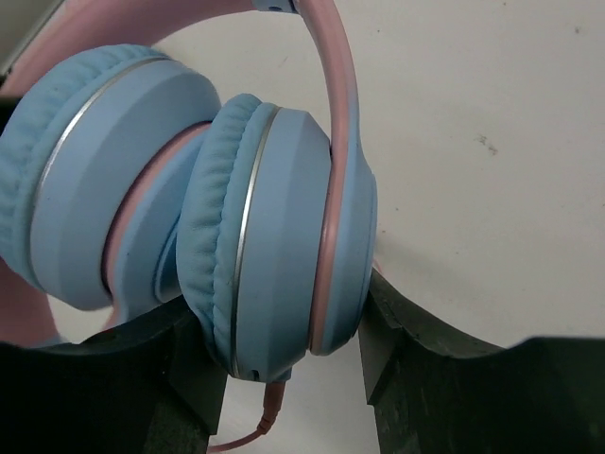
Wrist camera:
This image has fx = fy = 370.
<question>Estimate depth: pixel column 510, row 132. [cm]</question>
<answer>37.7</answer>
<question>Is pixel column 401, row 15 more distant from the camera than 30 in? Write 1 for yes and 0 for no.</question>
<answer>0</answer>
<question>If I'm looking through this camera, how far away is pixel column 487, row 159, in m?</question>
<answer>0.373</answer>
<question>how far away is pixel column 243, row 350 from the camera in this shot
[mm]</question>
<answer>98</answer>
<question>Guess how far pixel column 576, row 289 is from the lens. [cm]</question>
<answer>33.7</answer>
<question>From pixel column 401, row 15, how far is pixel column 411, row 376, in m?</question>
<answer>0.455</answer>
